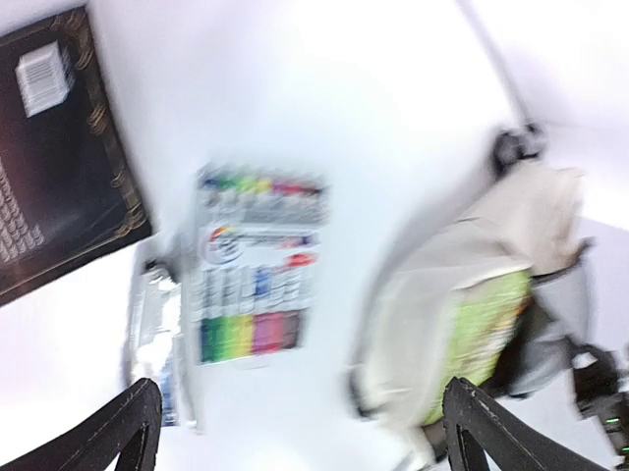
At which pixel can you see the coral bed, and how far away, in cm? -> No coral bed in view, so I can't say.
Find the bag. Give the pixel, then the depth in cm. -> [472, 246], 29.7 cm
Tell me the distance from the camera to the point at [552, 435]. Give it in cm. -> roughly 50.4 cm
